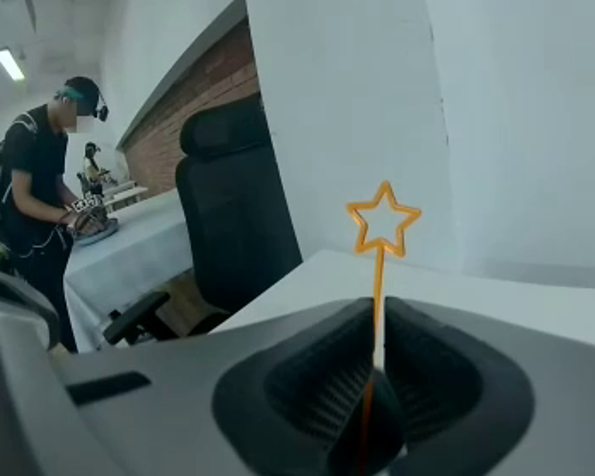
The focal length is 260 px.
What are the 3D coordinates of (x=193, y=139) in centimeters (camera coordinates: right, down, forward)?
(-35.7, -30.7, 83.0)

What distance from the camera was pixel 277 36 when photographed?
0.420 metres

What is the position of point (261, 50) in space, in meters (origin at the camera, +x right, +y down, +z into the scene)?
(-0.100, -0.386, 0.471)

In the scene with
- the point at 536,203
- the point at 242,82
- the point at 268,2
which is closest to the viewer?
the point at 536,203

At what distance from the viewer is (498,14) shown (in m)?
0.233

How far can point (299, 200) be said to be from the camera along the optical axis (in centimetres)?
58.9

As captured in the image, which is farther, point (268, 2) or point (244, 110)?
point (244, 110)

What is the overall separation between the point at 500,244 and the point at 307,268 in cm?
40.9

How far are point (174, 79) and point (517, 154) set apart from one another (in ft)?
5.185

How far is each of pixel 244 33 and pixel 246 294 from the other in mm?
901

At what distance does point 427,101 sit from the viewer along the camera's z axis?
27.1 cm

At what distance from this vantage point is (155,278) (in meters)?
1.104

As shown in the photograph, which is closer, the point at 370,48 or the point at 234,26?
the point at 370,48

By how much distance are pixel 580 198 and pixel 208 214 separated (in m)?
1.004

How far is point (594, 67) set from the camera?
0.162 meters

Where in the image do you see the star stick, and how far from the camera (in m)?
(381, 226), 0.436 m

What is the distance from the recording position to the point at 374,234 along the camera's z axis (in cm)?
45.7

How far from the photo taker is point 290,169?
22.17 inches
